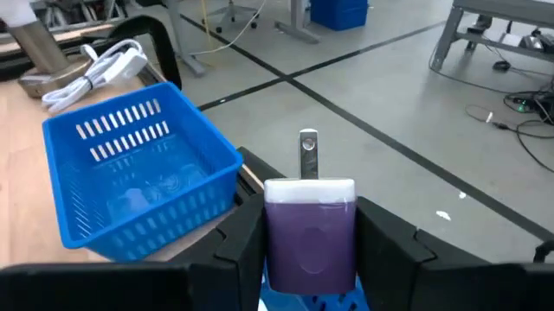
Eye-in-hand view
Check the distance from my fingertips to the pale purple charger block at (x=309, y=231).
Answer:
Approx. 28 mm.
